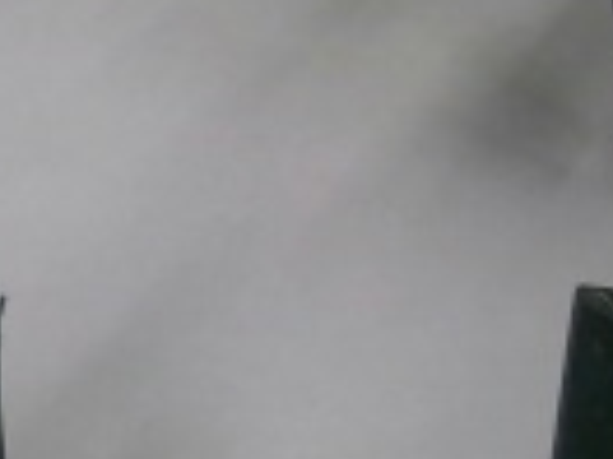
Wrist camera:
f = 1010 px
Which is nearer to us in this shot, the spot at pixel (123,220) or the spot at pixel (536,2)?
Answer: The spot at pixel (123,220).
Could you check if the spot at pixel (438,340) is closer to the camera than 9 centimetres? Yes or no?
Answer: No.
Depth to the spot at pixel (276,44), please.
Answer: ~21.7 centimetres.
